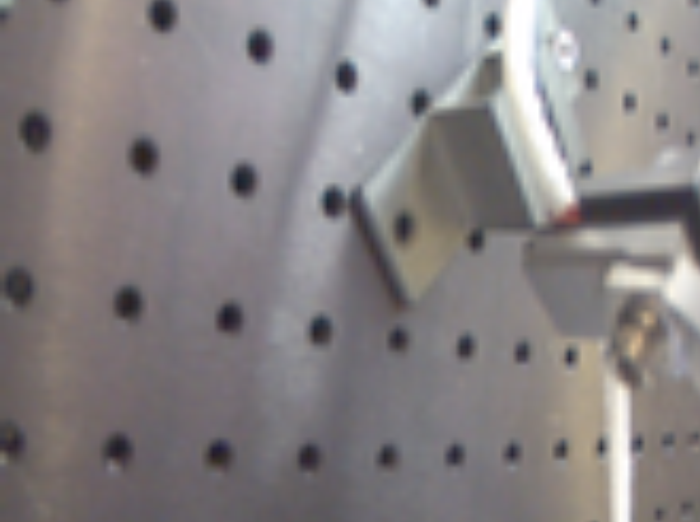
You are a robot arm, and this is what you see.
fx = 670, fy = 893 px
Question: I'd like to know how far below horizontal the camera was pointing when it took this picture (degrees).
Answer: 58°

